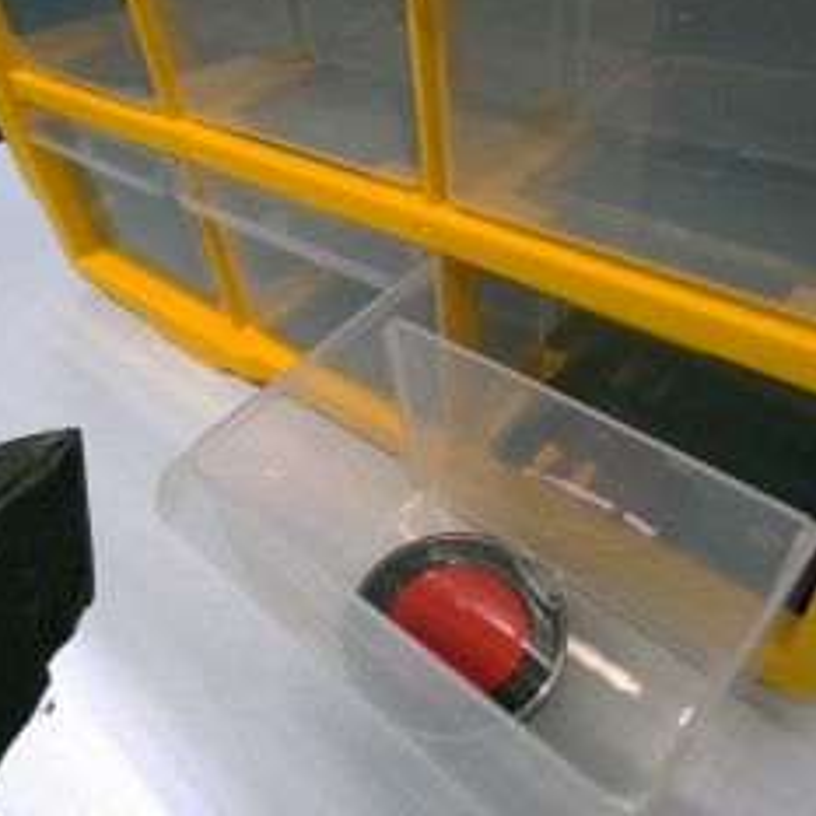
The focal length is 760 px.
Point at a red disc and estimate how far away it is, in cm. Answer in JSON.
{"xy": [460, 611], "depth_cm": 21.5}
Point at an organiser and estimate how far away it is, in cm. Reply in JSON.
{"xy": [295, 499], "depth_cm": 21.5}
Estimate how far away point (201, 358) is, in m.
0.36
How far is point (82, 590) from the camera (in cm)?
8.8
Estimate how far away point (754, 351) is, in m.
0.16
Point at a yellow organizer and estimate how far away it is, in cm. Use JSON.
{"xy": [796, 173], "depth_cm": 14.1}
